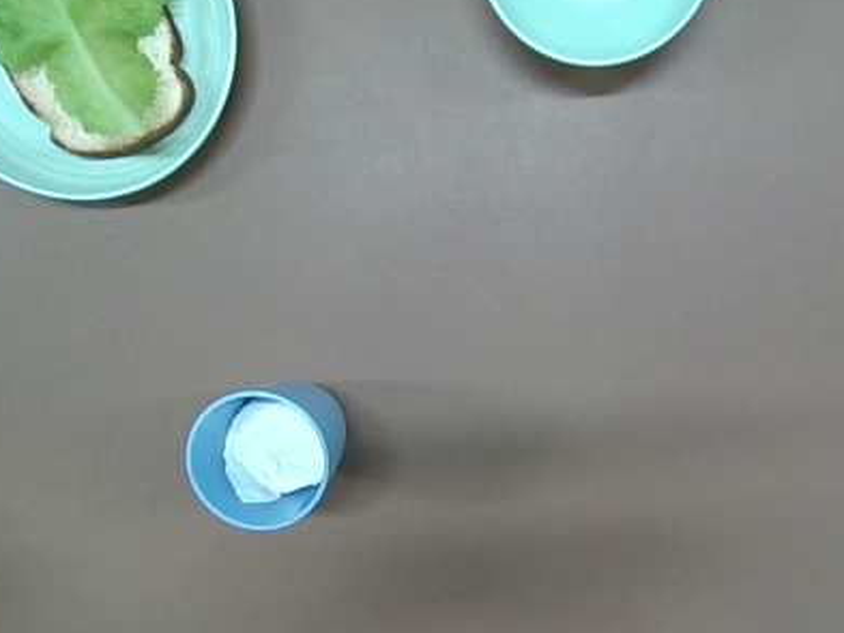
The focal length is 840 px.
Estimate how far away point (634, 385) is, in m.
0.549
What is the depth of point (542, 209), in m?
0.526
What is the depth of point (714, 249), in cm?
53.2
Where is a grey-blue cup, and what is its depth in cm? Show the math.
Pixel: (205, 455)
Endpoints: (187, 471), (341, 446)
Apparent size = √((341 - 187)² + (471 - 446)²) = 156 px
Real size ≈ 8.6 cm
Depth = focal length · real size / apparent size = 840 · 8.6 / 156 = 46.3 cm
